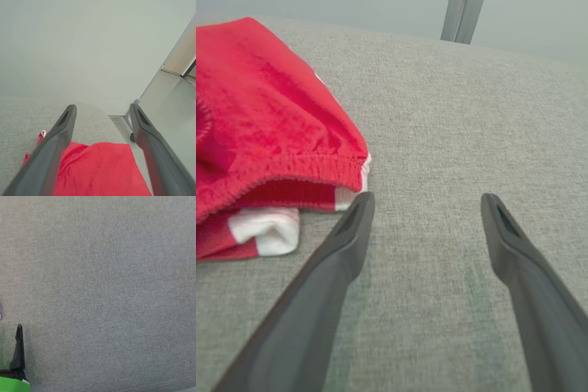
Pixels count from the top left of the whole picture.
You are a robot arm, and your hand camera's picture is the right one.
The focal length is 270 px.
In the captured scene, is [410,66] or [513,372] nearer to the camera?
[513,372]

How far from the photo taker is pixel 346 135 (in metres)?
0.137

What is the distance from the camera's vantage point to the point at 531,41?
604 mm

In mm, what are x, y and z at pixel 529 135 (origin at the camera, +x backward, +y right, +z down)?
(-185, 102, -44)

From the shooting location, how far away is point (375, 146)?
0.159 m

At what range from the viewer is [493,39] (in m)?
0.600

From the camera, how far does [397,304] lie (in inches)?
4.21

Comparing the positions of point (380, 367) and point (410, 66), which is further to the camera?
point (410, 66)

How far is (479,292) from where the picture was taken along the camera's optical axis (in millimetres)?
113

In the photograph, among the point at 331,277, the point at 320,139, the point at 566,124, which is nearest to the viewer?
the point at 331,277

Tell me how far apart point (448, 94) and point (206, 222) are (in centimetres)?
18.0

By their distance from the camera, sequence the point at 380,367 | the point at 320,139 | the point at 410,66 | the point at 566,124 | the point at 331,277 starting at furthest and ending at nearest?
1. the point at 410,66
2. the point at 566,124
3. the point at 320,139
4. the point at 380,367
5. the point at 331,277

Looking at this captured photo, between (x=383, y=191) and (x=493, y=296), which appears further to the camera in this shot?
(x=383, y=191)

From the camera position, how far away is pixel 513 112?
0.667 feet

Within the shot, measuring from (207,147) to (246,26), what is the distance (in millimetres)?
100

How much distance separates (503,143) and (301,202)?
0.443 ft

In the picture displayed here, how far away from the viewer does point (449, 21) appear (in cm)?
57.0

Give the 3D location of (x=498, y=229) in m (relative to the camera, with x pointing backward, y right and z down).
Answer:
(-0.080, 0.033, 0.011)

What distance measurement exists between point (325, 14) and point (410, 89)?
483mm

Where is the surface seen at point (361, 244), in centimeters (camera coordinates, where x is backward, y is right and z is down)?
(-8.9, -1.0, 1.6)

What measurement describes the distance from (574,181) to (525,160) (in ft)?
0.111

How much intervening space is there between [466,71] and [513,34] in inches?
19.28

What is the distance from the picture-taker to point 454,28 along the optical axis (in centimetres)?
58.2
